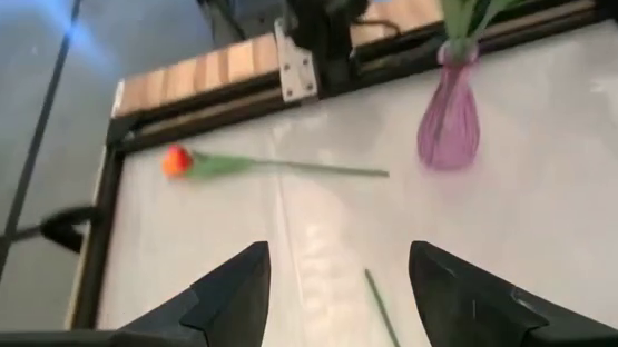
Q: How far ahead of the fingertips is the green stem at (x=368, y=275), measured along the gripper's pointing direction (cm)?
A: 23.9 cm forward.
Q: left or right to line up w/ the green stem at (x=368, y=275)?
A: The answer is right.
